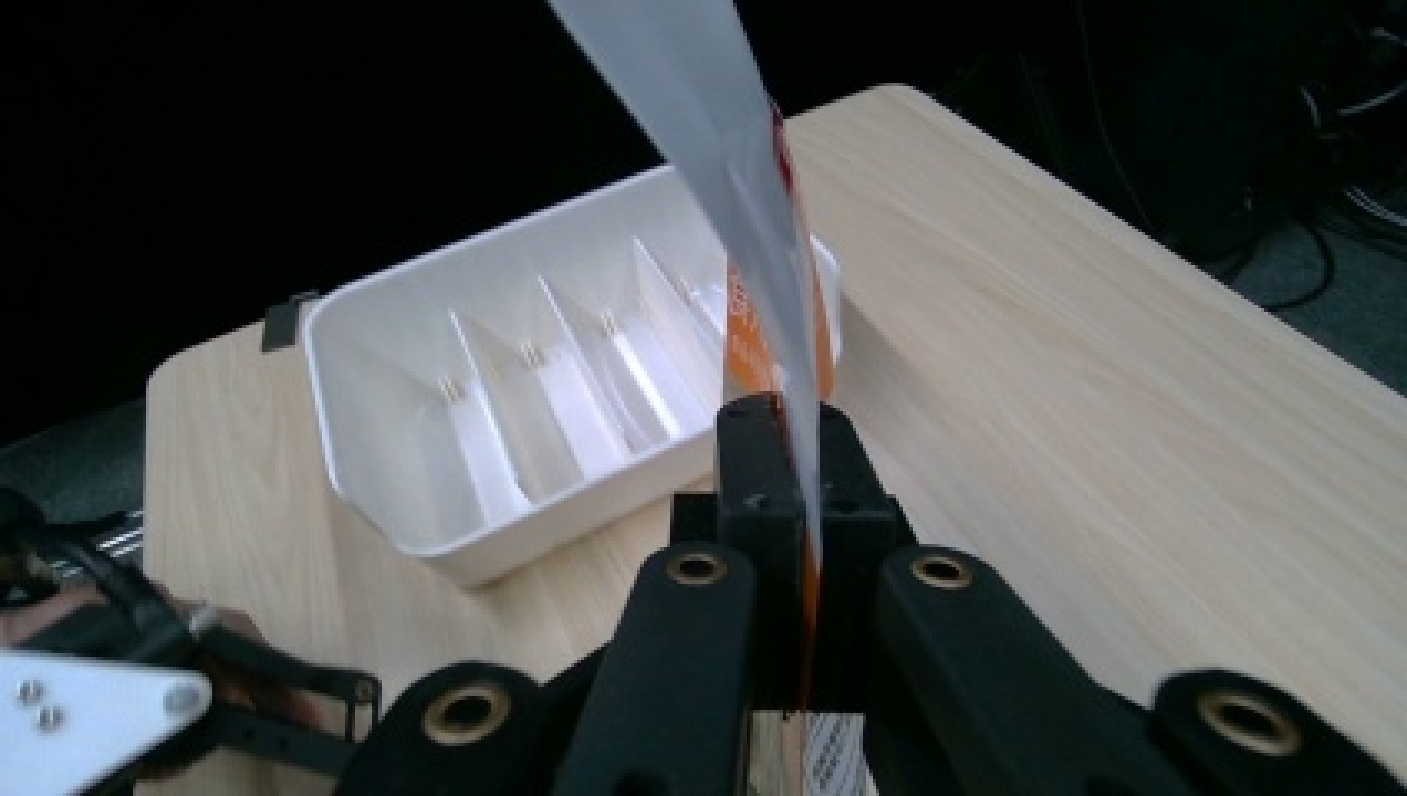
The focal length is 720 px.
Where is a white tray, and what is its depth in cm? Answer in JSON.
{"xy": [516, 356], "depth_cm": 42.5}
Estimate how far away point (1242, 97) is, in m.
1.10
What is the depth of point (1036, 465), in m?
0.35
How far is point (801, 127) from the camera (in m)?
0.57
